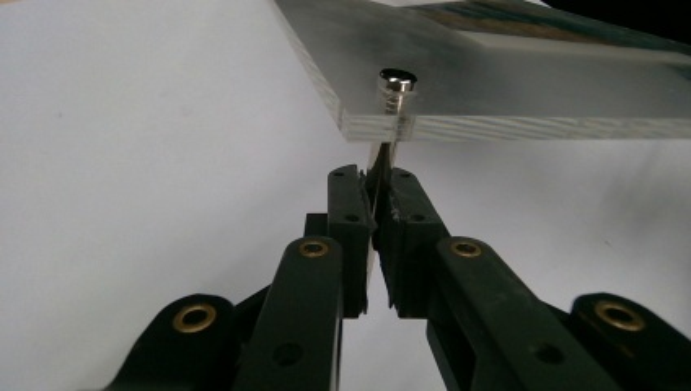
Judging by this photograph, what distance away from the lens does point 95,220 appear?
16.6cm

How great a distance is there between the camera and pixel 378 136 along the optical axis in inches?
3.40

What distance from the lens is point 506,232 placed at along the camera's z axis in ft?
0.706

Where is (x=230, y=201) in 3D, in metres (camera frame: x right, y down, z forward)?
(-0.061, 0.003, 0.187)

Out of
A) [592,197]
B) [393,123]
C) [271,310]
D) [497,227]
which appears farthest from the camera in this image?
[592,197]

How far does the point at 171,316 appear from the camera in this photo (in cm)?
5.9

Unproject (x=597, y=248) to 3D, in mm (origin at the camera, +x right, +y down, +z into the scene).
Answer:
(161, 34, 224)

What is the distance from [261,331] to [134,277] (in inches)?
5.14

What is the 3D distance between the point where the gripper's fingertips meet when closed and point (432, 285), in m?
0.040

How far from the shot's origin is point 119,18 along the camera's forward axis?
0.247m

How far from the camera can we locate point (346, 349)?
158mm

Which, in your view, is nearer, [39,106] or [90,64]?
[39,106]

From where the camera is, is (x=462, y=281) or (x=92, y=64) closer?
(x=462, y=281)

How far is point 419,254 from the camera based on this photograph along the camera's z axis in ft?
0.267

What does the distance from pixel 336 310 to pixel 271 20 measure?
283mm

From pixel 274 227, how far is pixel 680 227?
28.6 cm

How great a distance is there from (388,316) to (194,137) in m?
0.147

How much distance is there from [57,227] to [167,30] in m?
0.160

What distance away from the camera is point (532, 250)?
212 mm

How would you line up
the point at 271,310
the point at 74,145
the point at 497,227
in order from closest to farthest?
the point at 271,310 → the point at 74,145 → the point at 497,227

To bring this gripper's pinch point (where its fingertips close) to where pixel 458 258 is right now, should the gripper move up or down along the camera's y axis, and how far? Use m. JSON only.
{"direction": "down", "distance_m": 0.017}

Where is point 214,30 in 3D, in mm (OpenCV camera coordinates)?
(-98, -124, 262)

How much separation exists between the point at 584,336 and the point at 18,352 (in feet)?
0.600

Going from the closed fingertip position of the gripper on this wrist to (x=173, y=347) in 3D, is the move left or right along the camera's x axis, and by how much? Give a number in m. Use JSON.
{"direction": "left", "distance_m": 0.031}

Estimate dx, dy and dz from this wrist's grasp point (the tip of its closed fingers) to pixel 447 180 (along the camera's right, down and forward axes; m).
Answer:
(0.061, -0.006, 0.121)

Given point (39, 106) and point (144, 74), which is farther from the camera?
point (144, 74)

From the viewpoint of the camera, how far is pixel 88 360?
5.34 inches
